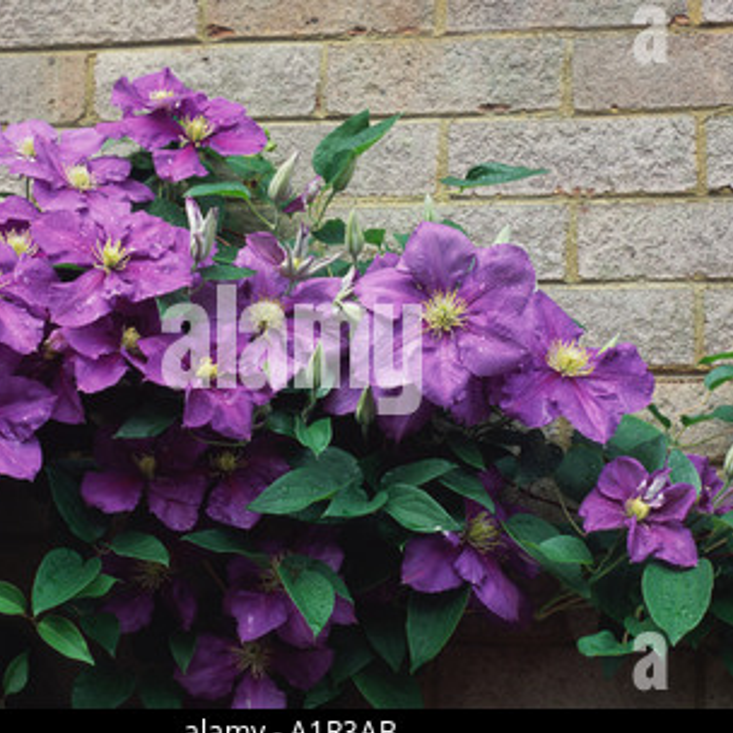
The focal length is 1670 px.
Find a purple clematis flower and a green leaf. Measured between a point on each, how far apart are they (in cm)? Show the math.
Purple clematis flower: at (456, 307), depth ≈ 129.0 cm
Green leaf: at (309, 483), depth ≈ 127.2 cm
Gap across the image ≈ 17.6 cm
Depth gap = 129.0 − 127.2 = 1.8 cm
Total distance = √(gap across the image² + depth gap²) = √(17.6² + 1.8²) = 17.7 cm
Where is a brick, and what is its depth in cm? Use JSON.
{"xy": [700, 71], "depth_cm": 150.2}
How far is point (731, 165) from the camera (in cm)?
148.5
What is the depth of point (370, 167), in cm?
153.7
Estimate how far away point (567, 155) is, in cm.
150.9
